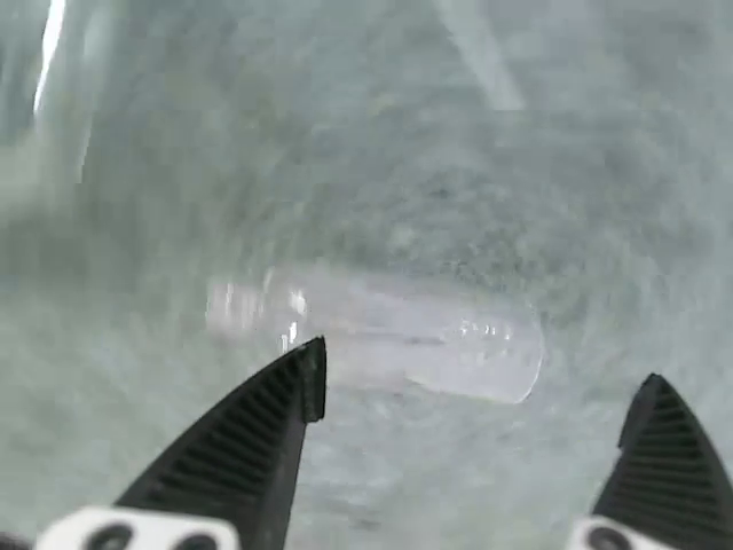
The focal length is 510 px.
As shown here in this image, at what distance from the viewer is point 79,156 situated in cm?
16.3

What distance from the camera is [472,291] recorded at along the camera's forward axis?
0.673 ft

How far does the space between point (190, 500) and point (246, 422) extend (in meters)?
0.02

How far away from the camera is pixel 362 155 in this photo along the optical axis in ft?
0.58

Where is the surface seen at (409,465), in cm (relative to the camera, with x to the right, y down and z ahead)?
(1.5, 8.7, 23.8)

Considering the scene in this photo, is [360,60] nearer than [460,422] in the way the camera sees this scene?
Yes

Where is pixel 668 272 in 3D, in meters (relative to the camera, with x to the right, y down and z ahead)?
(0.121, -0.002, 0.216)

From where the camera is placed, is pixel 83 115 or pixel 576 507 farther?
pixel 576 507

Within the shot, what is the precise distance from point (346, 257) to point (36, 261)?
104mm

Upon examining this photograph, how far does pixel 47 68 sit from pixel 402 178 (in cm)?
11.4

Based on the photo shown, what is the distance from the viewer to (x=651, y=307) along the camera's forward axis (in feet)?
0.73

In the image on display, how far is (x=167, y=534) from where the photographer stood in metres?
0.07

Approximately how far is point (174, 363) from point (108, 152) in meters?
0.08

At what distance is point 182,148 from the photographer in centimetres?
16.7

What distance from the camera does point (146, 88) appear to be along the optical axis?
0.519ft

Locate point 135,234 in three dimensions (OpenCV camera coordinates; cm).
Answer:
(-8.2, -1.4, 17.5)

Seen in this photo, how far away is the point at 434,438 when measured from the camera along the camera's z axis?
0.23 metres

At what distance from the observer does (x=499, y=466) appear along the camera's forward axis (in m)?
0.25

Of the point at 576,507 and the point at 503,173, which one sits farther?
the point at 576,507

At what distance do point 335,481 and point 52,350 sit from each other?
128 millimetres

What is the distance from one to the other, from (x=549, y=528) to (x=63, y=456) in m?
0.23
